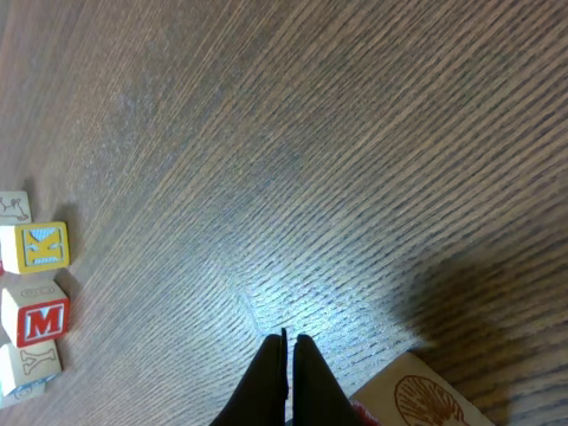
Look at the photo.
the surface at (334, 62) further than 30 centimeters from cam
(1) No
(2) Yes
(1)
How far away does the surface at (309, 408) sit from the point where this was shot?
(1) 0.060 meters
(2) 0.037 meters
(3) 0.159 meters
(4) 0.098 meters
(1)
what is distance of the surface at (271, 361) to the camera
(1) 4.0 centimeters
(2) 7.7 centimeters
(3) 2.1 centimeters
(2)
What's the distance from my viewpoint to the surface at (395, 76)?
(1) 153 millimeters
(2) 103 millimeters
(2)
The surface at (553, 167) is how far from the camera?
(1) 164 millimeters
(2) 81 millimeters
(2)
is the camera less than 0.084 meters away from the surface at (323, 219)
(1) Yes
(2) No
(2)
